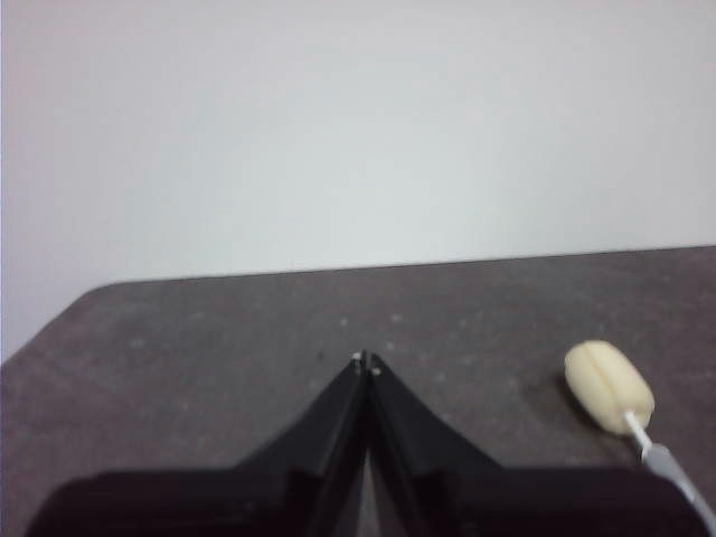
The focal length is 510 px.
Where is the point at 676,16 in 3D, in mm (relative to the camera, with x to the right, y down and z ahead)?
(418, -342, 685)

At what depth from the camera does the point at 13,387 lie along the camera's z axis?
19.65 inches

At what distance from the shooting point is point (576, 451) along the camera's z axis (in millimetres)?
390

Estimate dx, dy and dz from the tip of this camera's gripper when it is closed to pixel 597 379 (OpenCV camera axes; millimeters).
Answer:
(183, 61, 271)

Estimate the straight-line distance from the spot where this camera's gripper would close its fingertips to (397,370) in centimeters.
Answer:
38.1

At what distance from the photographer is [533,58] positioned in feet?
2.269

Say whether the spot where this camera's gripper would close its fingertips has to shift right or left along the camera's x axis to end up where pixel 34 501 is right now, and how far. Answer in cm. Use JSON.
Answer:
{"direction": "left", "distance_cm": 23.4}

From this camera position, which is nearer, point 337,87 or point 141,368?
point 141,368

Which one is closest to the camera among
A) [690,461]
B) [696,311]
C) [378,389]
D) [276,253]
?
[378,389]

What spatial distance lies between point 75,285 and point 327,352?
44.7 cm

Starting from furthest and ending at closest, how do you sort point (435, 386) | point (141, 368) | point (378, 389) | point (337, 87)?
1. point (337, 87)
2. point (141, 368)
3. point (435, 386)
4. point (378, 389)

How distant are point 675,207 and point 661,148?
3.96 inches

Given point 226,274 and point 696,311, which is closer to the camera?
point 696,311

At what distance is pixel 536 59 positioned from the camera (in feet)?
2.270

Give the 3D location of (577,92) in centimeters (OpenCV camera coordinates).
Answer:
(29.4, -24.7, 71.2)

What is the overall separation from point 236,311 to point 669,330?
51.1 cm

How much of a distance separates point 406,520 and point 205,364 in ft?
1.599

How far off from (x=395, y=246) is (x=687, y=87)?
1.539 ft

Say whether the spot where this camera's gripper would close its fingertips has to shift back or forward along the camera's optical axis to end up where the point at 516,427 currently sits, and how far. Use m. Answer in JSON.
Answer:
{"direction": "forward", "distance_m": 0.286}

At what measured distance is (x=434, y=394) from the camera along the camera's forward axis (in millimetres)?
466

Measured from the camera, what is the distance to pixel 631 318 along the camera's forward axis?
598mm

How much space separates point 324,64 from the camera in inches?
26.53

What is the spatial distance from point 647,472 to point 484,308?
294mm

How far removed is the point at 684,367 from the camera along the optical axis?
0.497m

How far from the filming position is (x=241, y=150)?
2.309 feet

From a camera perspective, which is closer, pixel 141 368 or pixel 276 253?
pixel 141 368

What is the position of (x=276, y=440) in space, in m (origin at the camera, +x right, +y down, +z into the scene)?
(-0.016, 0.030, 0.088)
